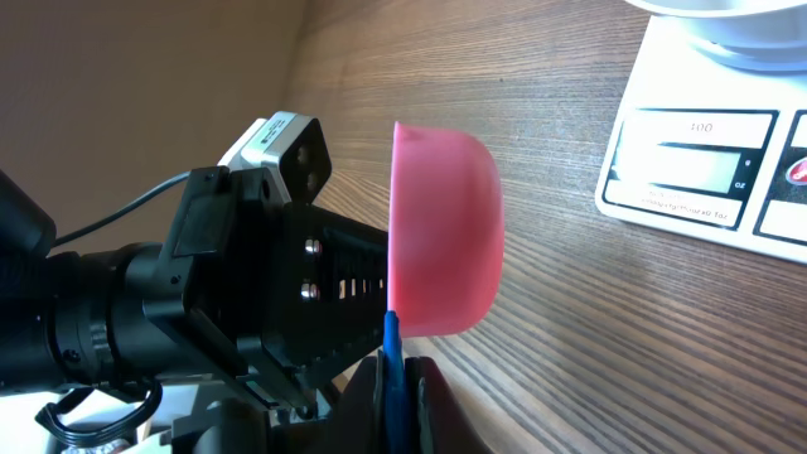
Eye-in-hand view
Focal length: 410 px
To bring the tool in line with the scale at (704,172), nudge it right.
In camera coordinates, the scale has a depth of 20 centimeters.
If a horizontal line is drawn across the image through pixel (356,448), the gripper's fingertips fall above it.
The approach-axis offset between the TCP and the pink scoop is 3 centimeters.
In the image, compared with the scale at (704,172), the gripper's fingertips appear lower.
